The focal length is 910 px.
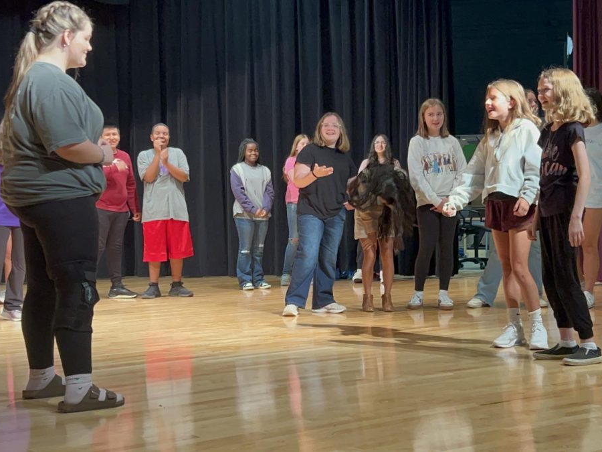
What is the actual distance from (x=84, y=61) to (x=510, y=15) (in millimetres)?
10277

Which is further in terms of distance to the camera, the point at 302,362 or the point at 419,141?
the point at 419,141

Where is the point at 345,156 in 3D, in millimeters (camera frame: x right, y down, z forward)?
(295, -461, 6050)

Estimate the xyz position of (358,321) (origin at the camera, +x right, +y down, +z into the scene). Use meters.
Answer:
(0.36, 0.60, 5.73)

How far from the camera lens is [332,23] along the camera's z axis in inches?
397

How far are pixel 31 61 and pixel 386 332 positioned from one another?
2.67 meters

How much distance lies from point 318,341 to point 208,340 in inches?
24.2

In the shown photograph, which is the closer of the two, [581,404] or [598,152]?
[581,404]

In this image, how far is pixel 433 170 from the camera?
20.9ft

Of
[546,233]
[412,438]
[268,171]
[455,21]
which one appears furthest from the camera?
[455,21]

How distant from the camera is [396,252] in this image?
6391 mm

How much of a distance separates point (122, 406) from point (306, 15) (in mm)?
7580

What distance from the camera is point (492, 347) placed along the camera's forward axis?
4452 mm

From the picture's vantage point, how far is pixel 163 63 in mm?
10508

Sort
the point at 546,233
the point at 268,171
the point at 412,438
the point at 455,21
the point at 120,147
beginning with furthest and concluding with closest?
the point at 455,21 → the point at 120,147 → the point at 268,171 → the point at 546,233 → the point at 412,438

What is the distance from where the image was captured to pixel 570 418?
288cm

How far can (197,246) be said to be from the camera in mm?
10407

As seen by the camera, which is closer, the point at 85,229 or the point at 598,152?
the point at 85,229

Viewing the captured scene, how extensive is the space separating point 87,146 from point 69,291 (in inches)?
19.5

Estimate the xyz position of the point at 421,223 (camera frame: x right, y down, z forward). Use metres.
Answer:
(0.85, -0.02, 6.43)

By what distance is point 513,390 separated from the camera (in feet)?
11.0

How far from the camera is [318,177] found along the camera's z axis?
584 cm

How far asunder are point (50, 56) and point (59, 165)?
1.26ft
